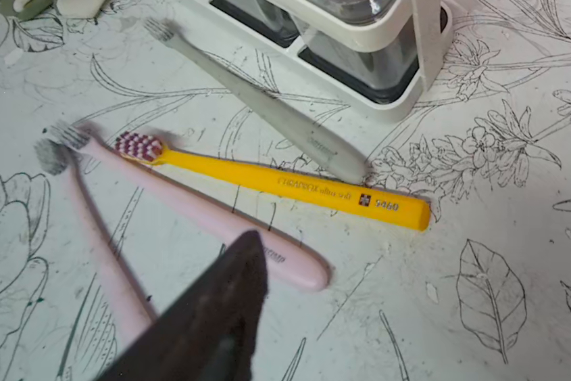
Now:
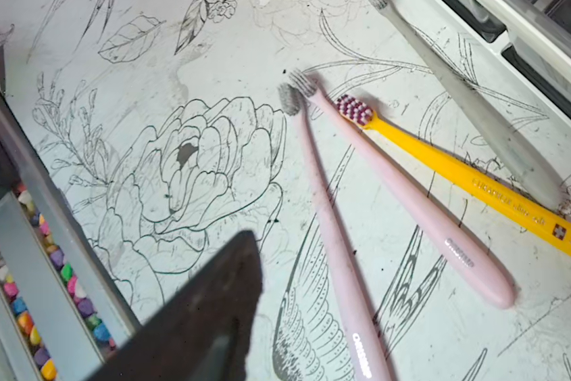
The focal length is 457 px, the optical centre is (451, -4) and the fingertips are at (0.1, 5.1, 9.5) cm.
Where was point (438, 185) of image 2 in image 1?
[243, 198]
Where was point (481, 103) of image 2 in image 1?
[282, 107]
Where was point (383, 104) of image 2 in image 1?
[176, 135]
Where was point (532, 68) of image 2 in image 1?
[327, 61]
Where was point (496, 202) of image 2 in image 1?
[304, 194]
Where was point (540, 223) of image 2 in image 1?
[347, 199]
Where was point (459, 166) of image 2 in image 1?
[264, 172]
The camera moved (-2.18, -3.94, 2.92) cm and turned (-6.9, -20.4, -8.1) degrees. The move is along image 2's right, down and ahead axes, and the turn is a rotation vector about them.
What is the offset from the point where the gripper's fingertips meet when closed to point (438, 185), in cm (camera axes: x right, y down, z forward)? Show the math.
In image 1: (243, 198)
Lens distortion: small
Corrected for the turn = (243, 198) rotated by (6.9, 20.4, 8.1) degrees = (404, 104)
Parallax in y = 104 - 185 = -81 px
Pixels from centre = 104 - (-4) = 108 px
Depth = (focal length * move down - pixels from centre * move ahead) / parallax = (457 * (-3.94) - 108 * 2.92) / (-81) = (-1800.58 - 315.36) / (-81) = -2115.94 / (-81) = 26.1 cm
Right of the camera ~ -0.8 cm
Down from the camera ~ 10.1 cm
From the fingertips = (right, down, depth) - fingertips = (-0.8, 10.1, 26.1) - (0.1, 5.1, 9.5) = (-0.9, 5.0, 16.6) cm
Between the fingers? no
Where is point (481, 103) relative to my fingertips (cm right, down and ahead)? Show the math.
In image 1: (282, 107)
Lens distortion: small
Corrected for the turn = (282, 107) rotated by (6.9, 20.4, 8.1) degrees = (444, 33)
Parallax in y = 33 - 103 = -70 px
Pixels from centre = 33 - (-4) = 37 px
Depth = (focal length * move down - pixels from centre * move ahead) / parallax = (457 * (-3.94) - 37 * 2.92) / (-70) = (-1800.58 - 108.04) / (-70) = -1908.62 / (-70) = 27.3 cm
Right of the camera ~ 1.8 cm
Down from the camera ~ 5.9 cm
From the fingertips = (right, down, depth) - fingertips = (1.8, 5.9, 27.3) - (0.1, 5.1, 9.5) = (1.7, 0.8, 17.8) cm
Between the fingers? no
